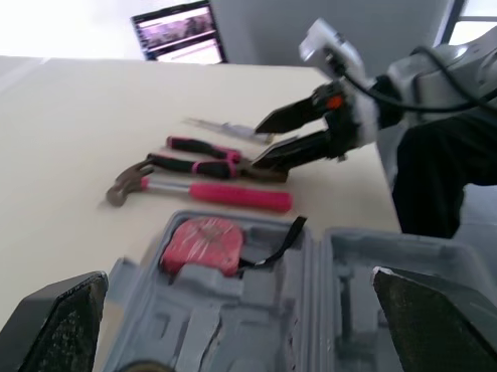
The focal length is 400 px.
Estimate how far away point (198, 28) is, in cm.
98.9
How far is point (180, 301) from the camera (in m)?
0.272
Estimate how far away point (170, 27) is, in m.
0.953
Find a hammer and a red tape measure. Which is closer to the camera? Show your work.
Hammer: at (214, 194), depth: about 38.3 cm
Red tape measure: at (202, 246), depth: about 31.1 cm
Compare the depths: 31.1 < 38.3
Answer: red tape measure
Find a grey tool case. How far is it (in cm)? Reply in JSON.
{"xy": [365, 352], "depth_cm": 24.2}
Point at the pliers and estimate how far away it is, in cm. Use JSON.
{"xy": [202, 151], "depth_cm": 45.0}
